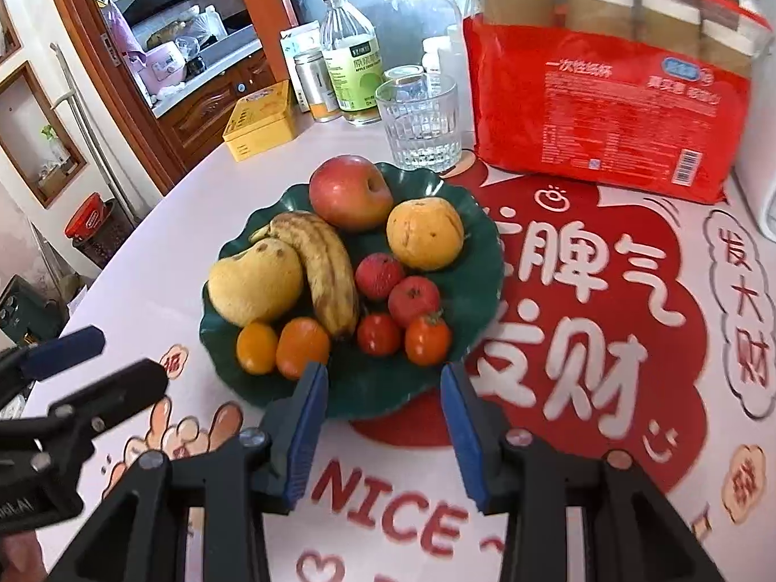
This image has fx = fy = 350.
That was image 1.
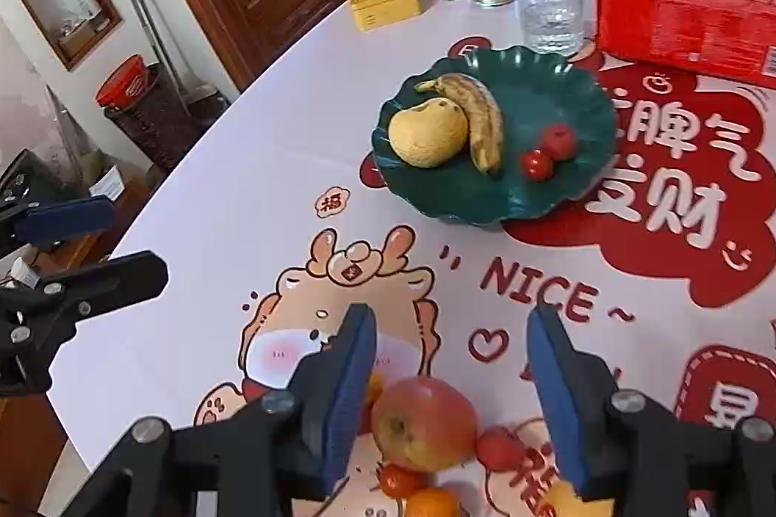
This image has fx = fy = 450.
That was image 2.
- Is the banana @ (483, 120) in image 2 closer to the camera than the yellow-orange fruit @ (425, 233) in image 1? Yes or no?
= no
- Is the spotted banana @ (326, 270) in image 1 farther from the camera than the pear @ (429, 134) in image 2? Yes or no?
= no
